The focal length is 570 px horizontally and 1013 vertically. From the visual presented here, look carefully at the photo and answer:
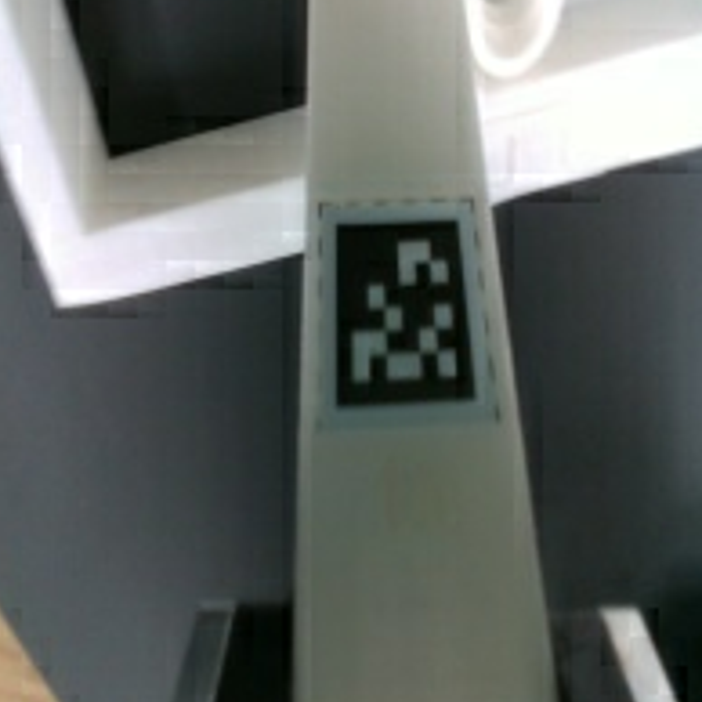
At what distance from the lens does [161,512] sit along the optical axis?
13.71 inches

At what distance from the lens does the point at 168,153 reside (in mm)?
245

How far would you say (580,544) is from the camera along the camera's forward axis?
367 millimetres

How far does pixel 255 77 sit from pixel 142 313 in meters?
0.096

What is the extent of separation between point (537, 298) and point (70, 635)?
331mm

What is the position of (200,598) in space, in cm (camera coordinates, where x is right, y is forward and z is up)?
(-9.9, 38.6, -9.3)

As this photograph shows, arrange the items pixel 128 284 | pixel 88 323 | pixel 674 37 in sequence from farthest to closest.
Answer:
1. pixel 88 323
2. pixel 128 284
3. pixel 674 37

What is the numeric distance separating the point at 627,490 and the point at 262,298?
0.231 meters

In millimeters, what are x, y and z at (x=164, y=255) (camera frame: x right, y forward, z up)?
(-76, 236, 22)

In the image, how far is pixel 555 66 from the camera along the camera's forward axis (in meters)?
0.209

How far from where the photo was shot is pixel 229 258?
0.237 meters

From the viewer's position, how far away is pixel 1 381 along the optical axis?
11.97 inches

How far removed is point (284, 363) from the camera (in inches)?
11.81

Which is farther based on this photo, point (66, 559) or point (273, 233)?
point (66, 559)

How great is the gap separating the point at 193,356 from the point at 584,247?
19.8 centimetres

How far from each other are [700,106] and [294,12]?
0.509 ft

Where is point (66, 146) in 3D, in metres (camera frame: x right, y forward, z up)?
(-0.109, 0.226, 0.044)

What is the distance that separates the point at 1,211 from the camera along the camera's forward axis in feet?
0.862

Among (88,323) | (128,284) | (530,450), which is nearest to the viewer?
(128,284)

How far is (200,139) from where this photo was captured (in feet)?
0.804

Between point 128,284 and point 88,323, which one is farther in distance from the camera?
point 88,323

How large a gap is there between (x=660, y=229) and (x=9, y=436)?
1.125 ft

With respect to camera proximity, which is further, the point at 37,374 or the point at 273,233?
the point at 37,374
